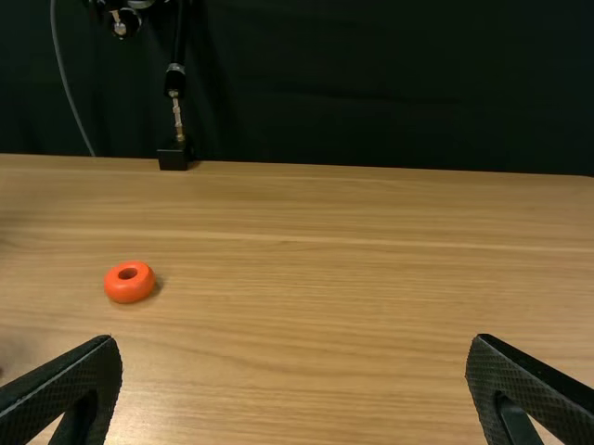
[request] Tell me the distance from the viewpoint to the surface at (124, 169).
[reply] 586 millimeters.
[request] Work out how far the surface at (392, 231) is from the camera's viewpoint.
[reply] 436 millimeters.
[request] I'd like the distance from the camera to the surface at (87, 17).
[reply] 613 millimeters.
[request] depth from camera for the surface at (576, 165)
[reply] 665 millimeters.
[request] Which is the closer of the two, the surface at (510, 420) or the surface at (122, 242)?
[reply] The surface at (510, 420).
[request] Guess how far the surface at (226, 324) is from the lens.
[reply] 306 millimeters.
[request] What distance is there between the surface at (124, 169) and the surface at (226, 324)?
[reply] 395 millimeters.
